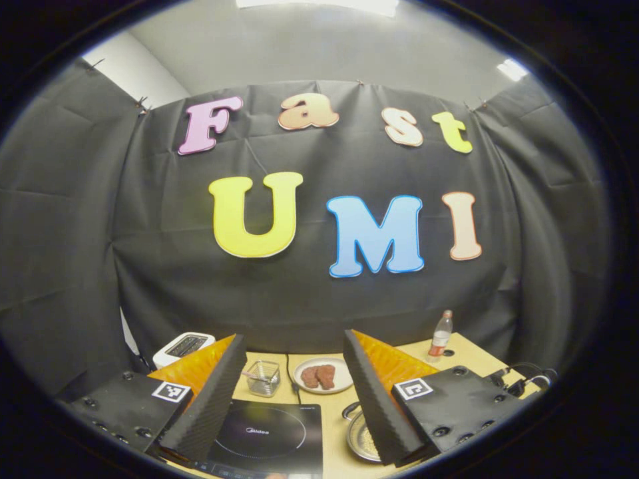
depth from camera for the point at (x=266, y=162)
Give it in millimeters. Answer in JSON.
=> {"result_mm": 731}
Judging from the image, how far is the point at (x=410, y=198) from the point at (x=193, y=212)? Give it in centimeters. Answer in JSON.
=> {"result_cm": 83.4}
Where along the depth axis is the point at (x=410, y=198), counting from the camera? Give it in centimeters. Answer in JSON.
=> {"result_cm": 76.9}
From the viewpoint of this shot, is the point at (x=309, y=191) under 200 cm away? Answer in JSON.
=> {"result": true}
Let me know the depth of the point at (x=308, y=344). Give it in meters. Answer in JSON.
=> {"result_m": 0.769}
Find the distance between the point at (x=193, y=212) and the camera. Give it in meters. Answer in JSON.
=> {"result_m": 0.690}
